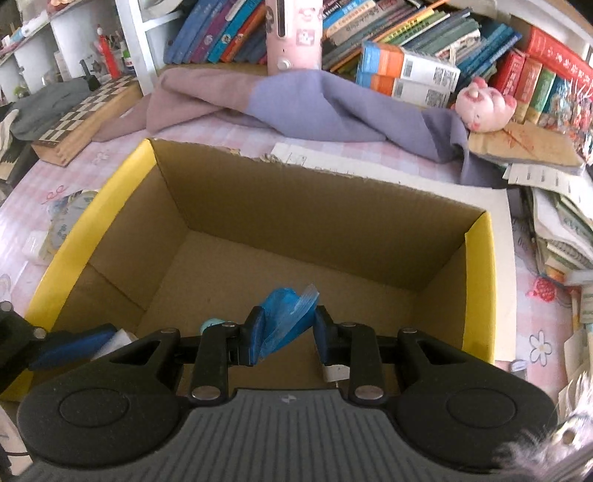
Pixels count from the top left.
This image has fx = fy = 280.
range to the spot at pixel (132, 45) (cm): 36.3
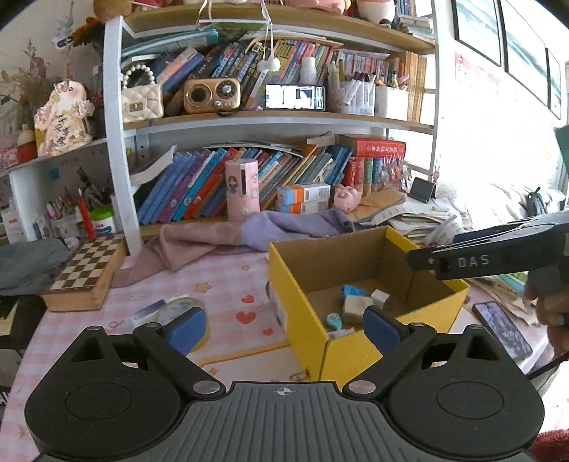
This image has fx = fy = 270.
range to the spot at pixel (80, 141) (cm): 46.4
